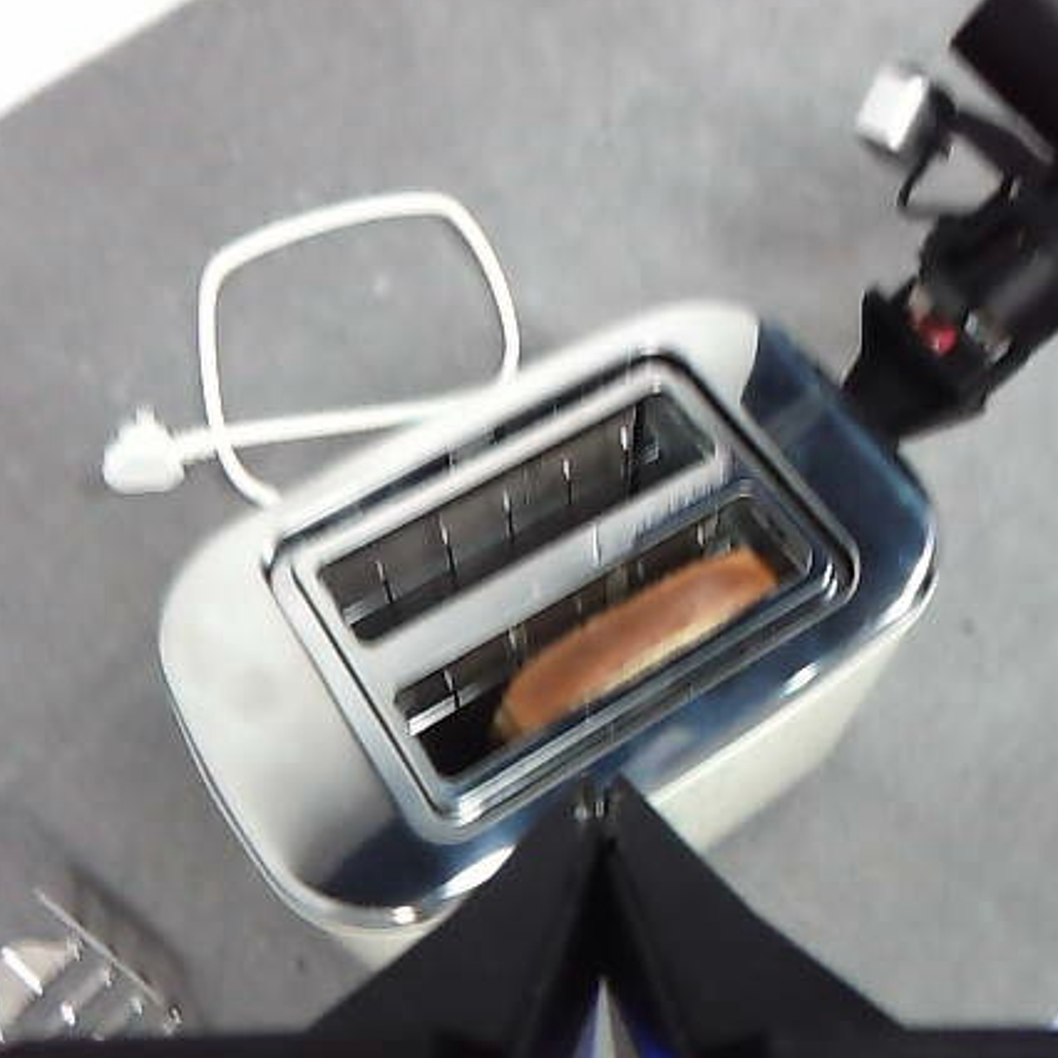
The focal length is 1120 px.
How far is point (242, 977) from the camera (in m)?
0.483
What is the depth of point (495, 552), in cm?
43.4
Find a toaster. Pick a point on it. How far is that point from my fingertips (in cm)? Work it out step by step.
Where the fingertips would meet: at (599, 812), depth ~ 13.3 cm
Toaster: at (468, 557), depth ~ 42.6 cm
Forward = object depth - fingertip depth = 42.6 - 13.3 = 29.3 cm
Right of the fingertips ~ -5.0 cm
Down from the fingertips ~ -3.7 cm
Total distance = sqrt(forward**2 + right**2 + down**2) = sqrt(29.3**2 + (-5.0)**2 + (-3.7)**2) = 30.0 cm
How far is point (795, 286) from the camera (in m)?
0.658
